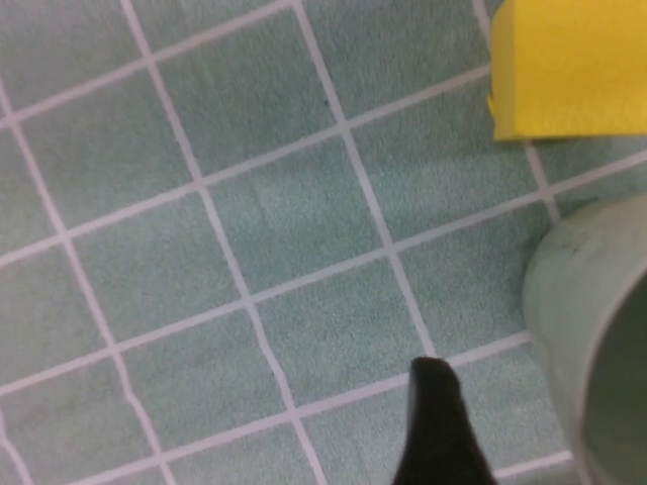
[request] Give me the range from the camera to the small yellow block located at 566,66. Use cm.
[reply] 15.5 cm.
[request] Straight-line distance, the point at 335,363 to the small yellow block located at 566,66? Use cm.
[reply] 11.3 cm.
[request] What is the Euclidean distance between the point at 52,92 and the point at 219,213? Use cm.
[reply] 6.8 cm.
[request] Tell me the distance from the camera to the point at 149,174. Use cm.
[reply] 20.4 cm.
